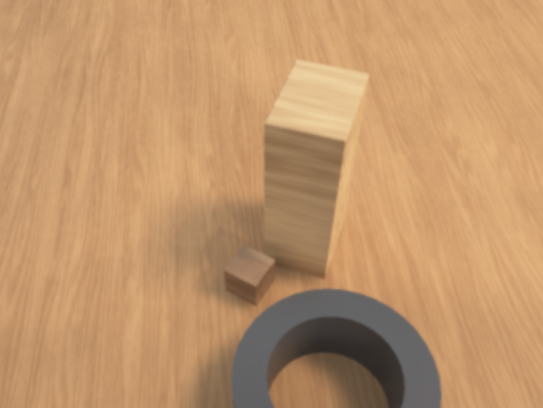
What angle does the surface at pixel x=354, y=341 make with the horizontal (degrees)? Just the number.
90

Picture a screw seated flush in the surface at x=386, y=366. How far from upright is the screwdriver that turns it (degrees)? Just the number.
90

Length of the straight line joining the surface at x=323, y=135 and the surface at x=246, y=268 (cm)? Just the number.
11.9

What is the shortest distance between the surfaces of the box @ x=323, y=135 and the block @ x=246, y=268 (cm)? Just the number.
0.9

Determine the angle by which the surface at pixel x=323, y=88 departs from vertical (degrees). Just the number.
90

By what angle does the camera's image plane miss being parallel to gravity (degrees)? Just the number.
49

